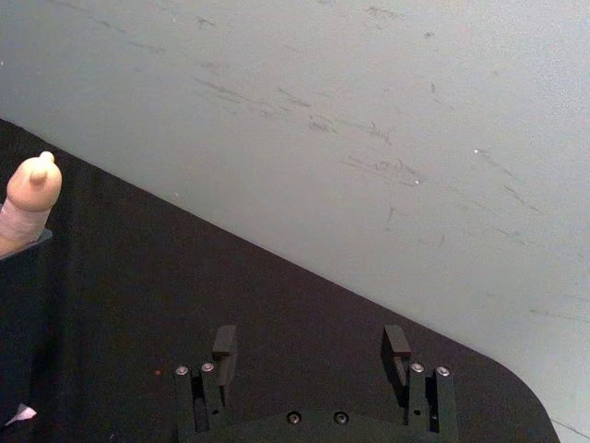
Q1. Depth of the surface at [347, 393] from the viewer (centimeters)? Tell me briefly.
A1. Depth: 31.0 cm.

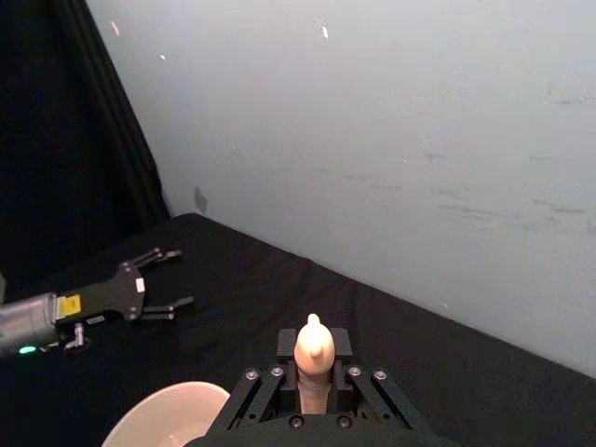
Q2. Depth of the surface at [136, 342] from the viewer (centimeters)? Tell me briefly.
A2. Depth: 54.3 cm.

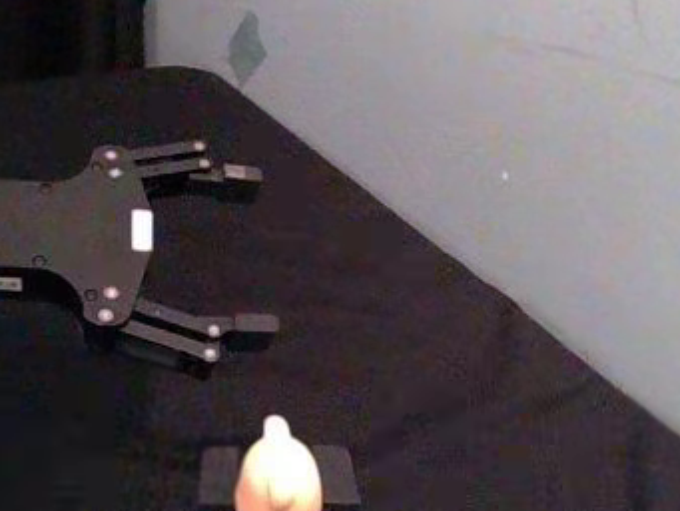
Q3. Depth of the surface at [280, 212] from the viewer (centimeters)? Tell me briefly.
A3. Depth: 59.2 cm.

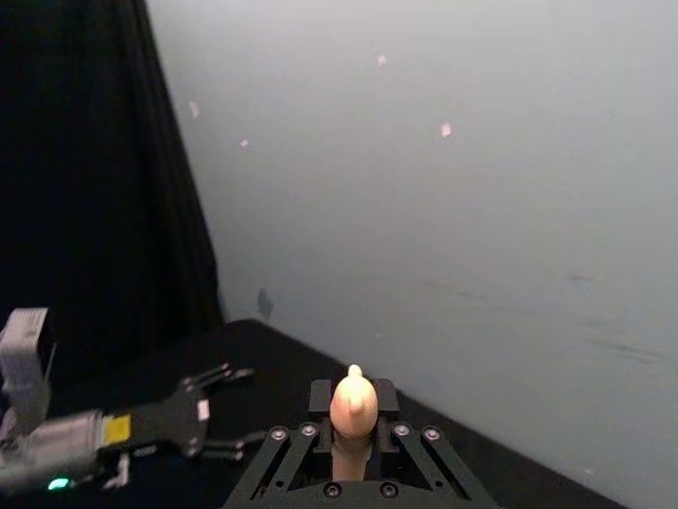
Q4. Depth of the surface at [54, 195] from the viewer (centimeters)? Tell me briefly.
A4. Depth: 83.0 cm.

